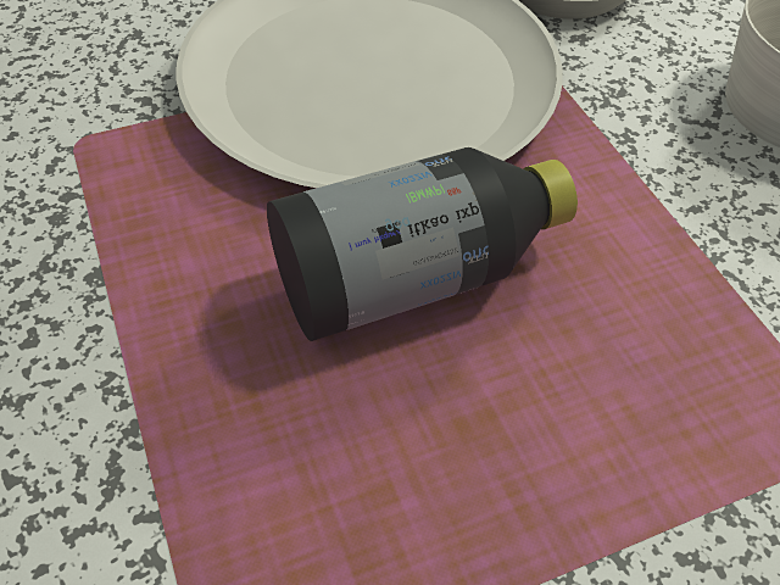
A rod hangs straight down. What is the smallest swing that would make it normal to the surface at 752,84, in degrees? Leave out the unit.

81

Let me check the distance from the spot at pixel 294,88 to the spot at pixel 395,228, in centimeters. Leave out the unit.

18

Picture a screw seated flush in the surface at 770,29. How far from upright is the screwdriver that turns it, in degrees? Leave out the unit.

81

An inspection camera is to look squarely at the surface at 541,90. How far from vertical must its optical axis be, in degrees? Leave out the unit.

32

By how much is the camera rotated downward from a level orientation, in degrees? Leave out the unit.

52

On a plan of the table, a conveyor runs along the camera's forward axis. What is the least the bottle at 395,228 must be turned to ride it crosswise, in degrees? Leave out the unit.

23

